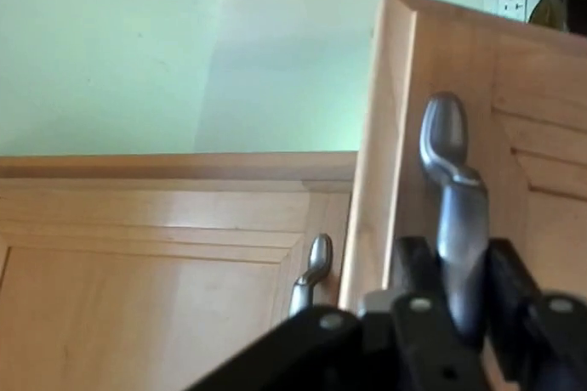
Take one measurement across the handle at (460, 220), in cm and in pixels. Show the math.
True size ~ 1.3 cm
Edges: (437, 225), (488, 216)
Size in pixels = sqrt((488 - 437)**2 + (225 - 216)**2) = 52 px
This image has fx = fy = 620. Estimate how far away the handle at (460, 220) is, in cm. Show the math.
Depth = focal length * true size / size in pixels = 620 * 1.3 / 52 = 15.5 cm
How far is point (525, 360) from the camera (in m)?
0.136
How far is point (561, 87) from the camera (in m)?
0.204
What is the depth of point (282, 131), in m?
0.829
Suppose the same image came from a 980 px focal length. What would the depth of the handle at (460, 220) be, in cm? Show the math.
Depth = focal length * true size / size in pixels = 980 * 1.3 / 52 = 24.5 cm
